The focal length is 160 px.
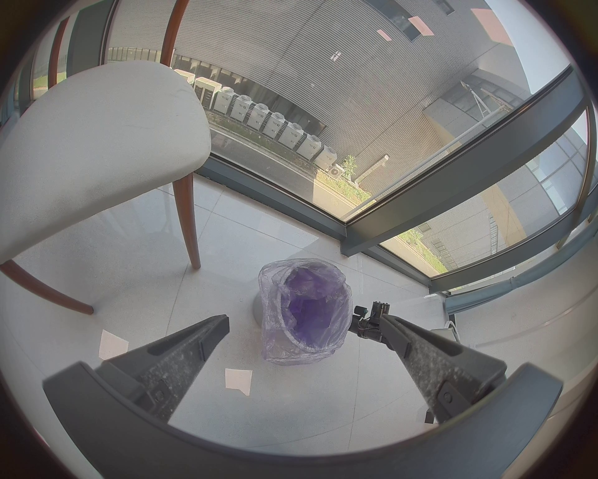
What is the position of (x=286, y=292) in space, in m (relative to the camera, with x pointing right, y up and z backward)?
(-0.025, -0.106, -0.319)

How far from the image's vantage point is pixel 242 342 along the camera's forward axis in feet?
1.431

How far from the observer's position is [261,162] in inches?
24.51

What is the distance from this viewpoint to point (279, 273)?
340mm

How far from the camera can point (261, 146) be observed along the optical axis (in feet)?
1.845

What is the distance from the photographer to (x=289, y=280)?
35.0cm

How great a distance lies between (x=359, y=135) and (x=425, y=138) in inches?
10.01

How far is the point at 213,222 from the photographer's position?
0.532 meters

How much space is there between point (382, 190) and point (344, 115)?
372 mm

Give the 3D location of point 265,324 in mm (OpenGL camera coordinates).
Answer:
(-59, -152, -268)

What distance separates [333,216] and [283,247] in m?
0.338

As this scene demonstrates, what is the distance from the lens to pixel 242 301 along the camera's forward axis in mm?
488

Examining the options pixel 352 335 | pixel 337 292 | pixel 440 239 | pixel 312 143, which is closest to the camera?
pixel 337 292

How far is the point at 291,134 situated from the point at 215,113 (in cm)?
29.2

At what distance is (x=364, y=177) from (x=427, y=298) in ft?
5.218

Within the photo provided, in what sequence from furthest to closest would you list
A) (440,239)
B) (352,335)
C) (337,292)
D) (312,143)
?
1. (440,239)
2. (352,335)
3. (312,143)
4. (337,292)

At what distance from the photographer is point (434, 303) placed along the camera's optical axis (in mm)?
1502

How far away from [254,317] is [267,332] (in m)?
0.258

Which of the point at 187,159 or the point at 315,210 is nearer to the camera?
the point at 187,159

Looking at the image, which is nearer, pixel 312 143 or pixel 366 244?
pixel 312 143

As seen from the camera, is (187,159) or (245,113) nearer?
(187,159)

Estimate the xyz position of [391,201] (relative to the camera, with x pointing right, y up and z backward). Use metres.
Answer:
(0.413, 0.171, -0.650)

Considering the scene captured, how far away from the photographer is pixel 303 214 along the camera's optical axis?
72.5cm
